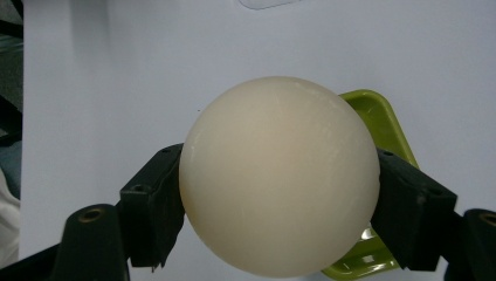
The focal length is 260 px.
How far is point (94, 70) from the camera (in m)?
0.266
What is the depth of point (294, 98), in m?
0.076
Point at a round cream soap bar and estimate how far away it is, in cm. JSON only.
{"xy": [280, 164], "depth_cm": 7.4}
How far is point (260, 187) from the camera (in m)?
0.074
